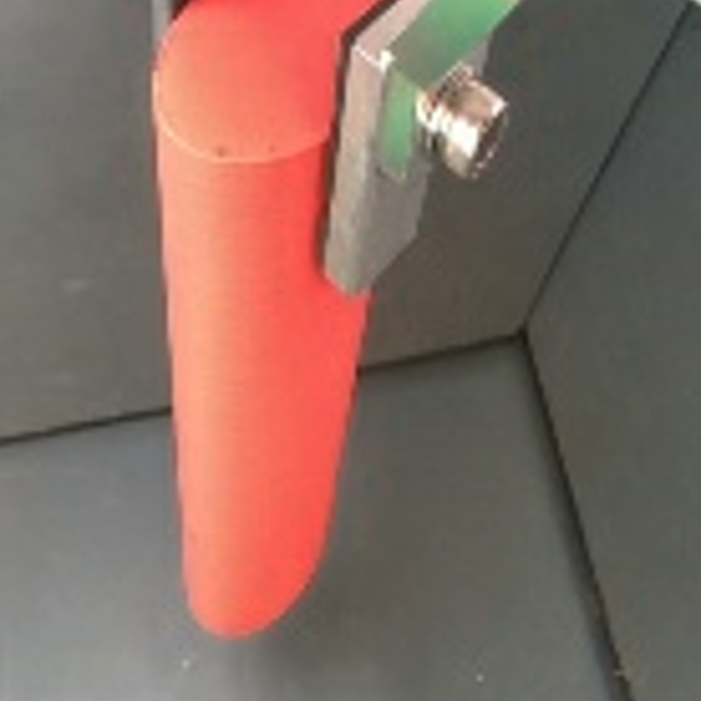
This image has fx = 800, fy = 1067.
farther from lens, pixel x=322, y=444 or pixel x=109, y=632: pixel x=109, y=632
farther item, pixel x=546, y=215 vs pixel x=12, y=53: pixel x=546, y=215
larger camera distance pixel x=474, y=586 or pixel x=205, y=236: pixel x=474, y=586
camera depth of pixel x=134, y=607: 338 mm
